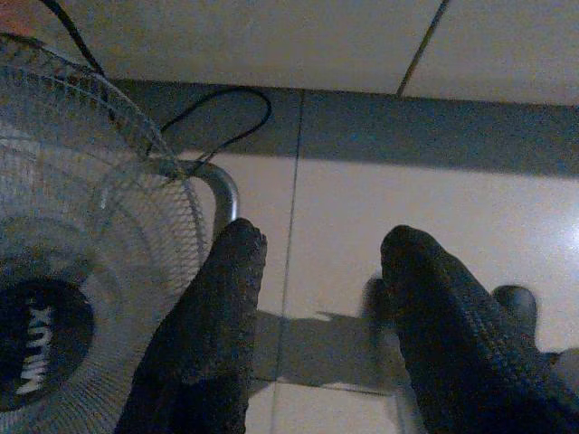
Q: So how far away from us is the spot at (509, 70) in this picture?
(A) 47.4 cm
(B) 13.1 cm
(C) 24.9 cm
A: A
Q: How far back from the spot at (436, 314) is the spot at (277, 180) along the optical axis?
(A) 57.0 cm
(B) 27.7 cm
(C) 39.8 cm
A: A
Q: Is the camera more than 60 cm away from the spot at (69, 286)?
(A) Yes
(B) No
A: B
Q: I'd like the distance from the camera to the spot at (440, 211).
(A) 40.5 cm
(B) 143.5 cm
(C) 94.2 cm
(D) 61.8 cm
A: D
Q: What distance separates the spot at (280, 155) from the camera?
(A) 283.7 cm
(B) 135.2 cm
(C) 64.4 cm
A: C
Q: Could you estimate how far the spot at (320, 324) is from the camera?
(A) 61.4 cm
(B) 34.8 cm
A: A
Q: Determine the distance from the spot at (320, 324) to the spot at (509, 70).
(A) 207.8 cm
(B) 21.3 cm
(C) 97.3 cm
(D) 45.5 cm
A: D
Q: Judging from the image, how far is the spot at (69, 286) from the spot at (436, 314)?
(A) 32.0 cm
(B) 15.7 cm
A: A
